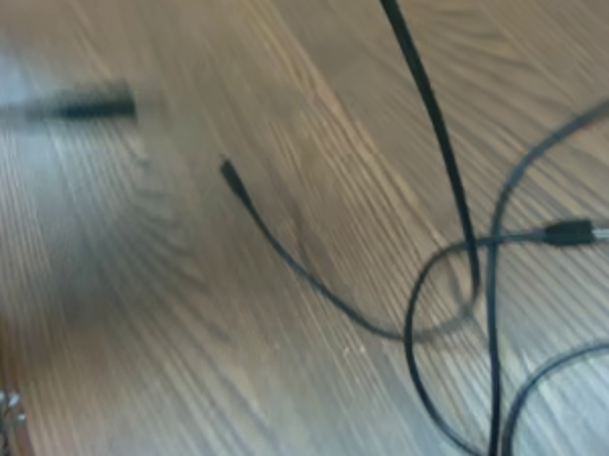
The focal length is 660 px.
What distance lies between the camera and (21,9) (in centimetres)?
73.0

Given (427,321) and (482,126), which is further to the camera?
(482,126)

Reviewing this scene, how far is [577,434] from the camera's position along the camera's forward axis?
0.367 meters

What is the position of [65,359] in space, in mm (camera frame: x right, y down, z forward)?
(-189, 104, 537)

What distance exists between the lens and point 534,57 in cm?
45.2

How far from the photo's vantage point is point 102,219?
0.571m

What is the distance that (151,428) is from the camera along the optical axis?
483 mm

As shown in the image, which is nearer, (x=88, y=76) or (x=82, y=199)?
(x=82, y=199)

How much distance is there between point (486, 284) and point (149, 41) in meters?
0.398

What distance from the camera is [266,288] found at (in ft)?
1.577

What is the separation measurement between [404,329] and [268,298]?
0.104 metres

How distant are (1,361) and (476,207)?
410mm

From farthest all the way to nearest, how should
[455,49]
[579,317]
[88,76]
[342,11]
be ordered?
[88,76] → [342,11] → [455,49] → [579,317]

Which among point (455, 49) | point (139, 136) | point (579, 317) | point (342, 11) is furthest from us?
point (139, 136)

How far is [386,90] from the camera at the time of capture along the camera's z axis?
0.494 meters

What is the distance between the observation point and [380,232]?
45.7 centimetres

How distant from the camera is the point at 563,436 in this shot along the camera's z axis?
0.369 metres

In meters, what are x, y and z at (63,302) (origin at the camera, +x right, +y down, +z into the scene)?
(-0.199, 0.062, 0.558)

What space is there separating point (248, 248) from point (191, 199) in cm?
7.3

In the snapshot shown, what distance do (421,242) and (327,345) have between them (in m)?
0.094

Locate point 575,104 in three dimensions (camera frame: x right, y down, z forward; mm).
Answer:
(181, -83, 428)

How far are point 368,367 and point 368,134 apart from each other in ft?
0.558
